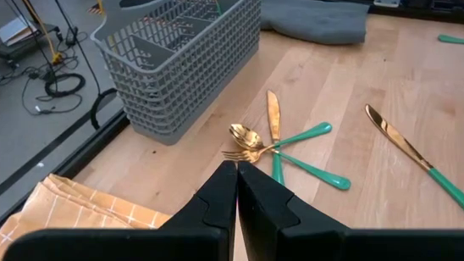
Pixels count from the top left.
- To place a caption next to the slim green handle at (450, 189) outside the gap between the slim green handle and the gripper, should it sit to the right or left of the slim green handle?
- right
- If you stood where the camera is, facing the same way, which way, left or right, would you turn your head to look straight at the slim green handle?
- right
